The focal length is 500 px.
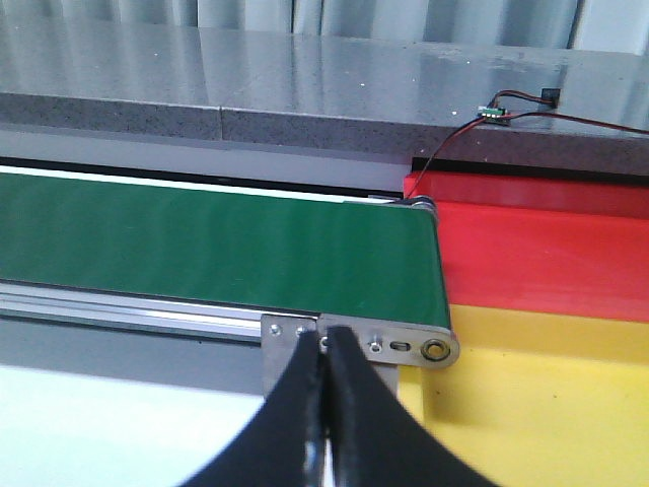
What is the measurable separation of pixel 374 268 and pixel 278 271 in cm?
6.4

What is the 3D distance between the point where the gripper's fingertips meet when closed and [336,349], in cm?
1.8

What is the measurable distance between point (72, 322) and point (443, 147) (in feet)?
1.297

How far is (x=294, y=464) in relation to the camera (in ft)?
0.214

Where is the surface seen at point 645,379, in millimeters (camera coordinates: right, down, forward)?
(223, 102, 346)

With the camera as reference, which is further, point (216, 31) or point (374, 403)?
point (216, 31)

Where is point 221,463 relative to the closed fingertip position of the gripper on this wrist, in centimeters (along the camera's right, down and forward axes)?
(-1.6, -0.1, -5.0)

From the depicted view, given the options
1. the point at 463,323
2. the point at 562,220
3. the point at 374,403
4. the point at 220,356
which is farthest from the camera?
the point at 562,220

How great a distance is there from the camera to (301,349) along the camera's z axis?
0.101m

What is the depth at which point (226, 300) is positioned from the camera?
29.8 centimetres

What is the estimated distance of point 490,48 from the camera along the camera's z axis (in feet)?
3.207

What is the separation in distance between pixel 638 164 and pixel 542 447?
0.364 metres

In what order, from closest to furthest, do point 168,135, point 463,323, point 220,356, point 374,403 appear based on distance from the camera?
point 374,403 → point 220,356 → point 463,323 → point 168,135

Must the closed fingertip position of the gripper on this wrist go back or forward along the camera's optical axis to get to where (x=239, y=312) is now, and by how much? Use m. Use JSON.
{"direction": "forward", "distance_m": 0.178}

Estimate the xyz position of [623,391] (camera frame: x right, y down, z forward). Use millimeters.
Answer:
(201, 106, 335)

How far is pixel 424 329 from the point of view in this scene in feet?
0.925

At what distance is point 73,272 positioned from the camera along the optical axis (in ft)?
1.045

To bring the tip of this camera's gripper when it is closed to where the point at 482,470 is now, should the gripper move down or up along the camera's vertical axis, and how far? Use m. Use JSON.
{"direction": "down", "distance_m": 0.101}

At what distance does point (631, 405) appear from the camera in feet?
1.066

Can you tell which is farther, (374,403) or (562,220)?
(562,220)

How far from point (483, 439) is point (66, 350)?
0.280 metres

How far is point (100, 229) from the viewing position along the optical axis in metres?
0.367

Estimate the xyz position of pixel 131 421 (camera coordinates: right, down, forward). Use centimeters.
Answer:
(-11.5, 11.5, 30.6)

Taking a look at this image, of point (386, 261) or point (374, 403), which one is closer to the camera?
point (374, 403)

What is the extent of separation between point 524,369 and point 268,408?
12.44 inches

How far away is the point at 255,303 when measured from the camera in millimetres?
296

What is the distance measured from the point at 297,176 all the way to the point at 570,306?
0.337 m
